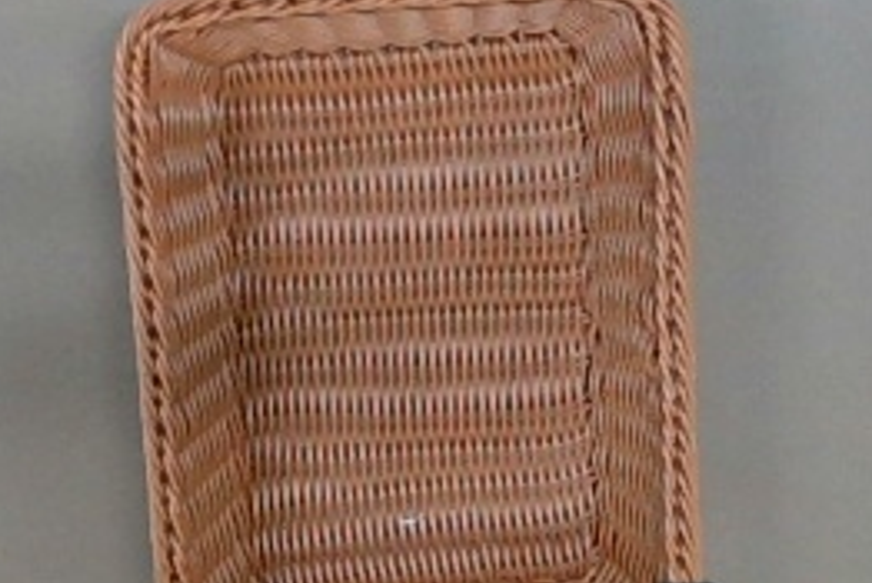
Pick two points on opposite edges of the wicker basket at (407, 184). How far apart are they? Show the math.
Actual span ≈ 24.1 cm
Edges: (140, 369), (688, 332)
Apparent span = √((688 - 140)² + (369 - 332)²) = 549 px
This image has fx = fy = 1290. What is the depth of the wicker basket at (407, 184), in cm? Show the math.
Distance = focal length · actual span / apparent span = 1290 · 24.1 / 549 = 56.6 cm
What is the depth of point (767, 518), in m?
0.618
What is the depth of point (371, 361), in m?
0.615
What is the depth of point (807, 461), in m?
0.613
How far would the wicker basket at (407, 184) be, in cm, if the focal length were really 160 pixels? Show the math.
Distance = focal length · actual span / apparent span = 160 · 24.1 / 549 = 7.0 cm
